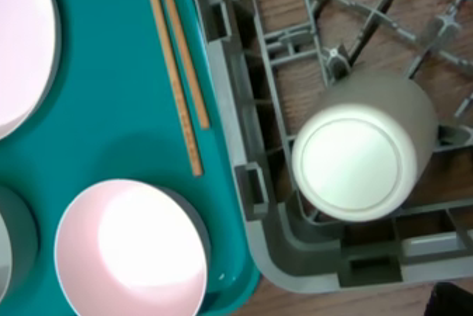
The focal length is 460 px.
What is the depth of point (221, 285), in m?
0.347
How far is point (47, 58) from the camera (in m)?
0.381
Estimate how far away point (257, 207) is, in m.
0.239
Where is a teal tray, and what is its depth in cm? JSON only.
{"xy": [101, 132], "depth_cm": 37.6}
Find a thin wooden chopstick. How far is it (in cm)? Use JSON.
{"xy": [185, 121], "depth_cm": 34.3}
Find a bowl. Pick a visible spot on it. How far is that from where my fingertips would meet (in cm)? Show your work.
Where the fingertips would meet: pixel (204, 307), depth: about 9.5 cm
Bowl: pixel (132, 240), depth: about 36.4 cm
Forward = object depth - fingertip depth = 36.4 - 9.5 = 26.9 cm
Right of the fingertips: about -5.8 cm
Down from the fingertips: about 4.6 cm
Total distance = sqrt(forward^2 + right^2 + down^2) = sqrt(26.9^2 + (-5.8)^2 + 4.6^2) = 27.9 cm
